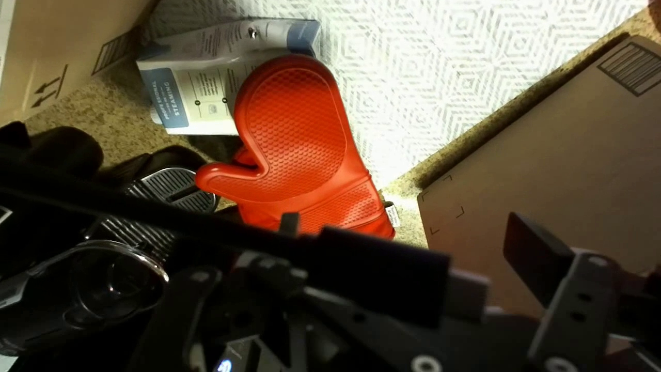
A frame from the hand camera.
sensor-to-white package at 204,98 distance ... 42.4 cm.
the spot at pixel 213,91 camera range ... 42.0 cm.
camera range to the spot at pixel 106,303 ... 39.6 cm.
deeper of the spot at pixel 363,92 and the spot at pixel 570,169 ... The spot at pixel 363,92.
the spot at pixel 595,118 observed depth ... 37.6 cm.
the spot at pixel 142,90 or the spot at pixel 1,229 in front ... The spot at pixel 1,229.
